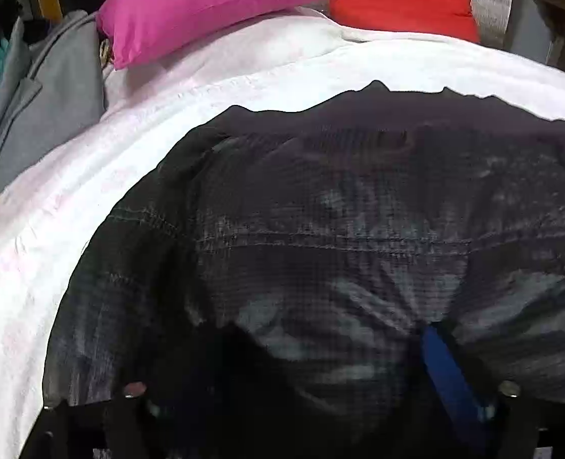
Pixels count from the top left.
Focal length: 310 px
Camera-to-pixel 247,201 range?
160 mm

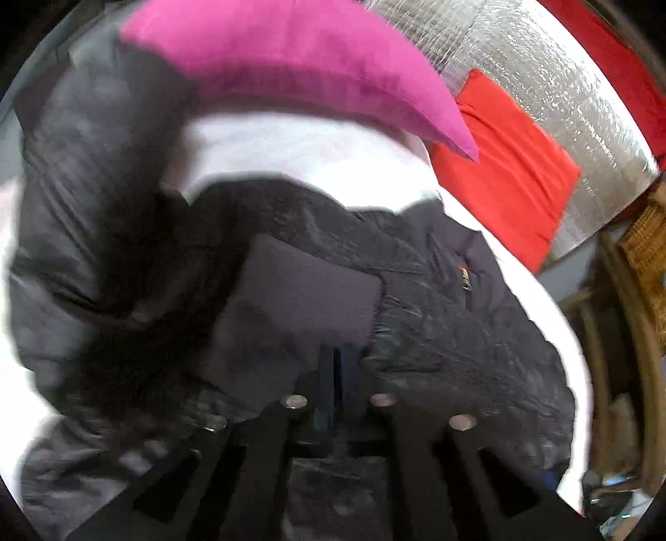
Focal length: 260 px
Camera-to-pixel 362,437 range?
71 mm

